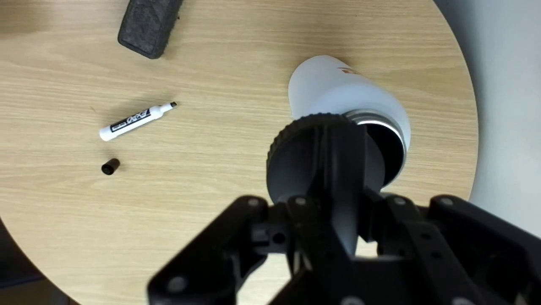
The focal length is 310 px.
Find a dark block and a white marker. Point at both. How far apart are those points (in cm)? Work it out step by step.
Dark block: pixel (150, 27), depth ≈ 37.4 cm
White marker: pixel (135, 122), depth ≈ 43.2 cm
Difference across the image ≈ 11.7 cm
Depth difference = 43.2 - 37.4 = 5.8 cm
Distance = √(difference across the image² + depth difference²) = √(11.7² + 5.8²) = 13.1 cm
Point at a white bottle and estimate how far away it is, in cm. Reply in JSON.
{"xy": [346, 91], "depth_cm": 22.7}
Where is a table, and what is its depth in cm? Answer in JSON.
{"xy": [190, 190], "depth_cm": 49.4}
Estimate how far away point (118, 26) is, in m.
0.399
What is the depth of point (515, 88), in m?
0.393
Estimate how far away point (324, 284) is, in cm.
7.6
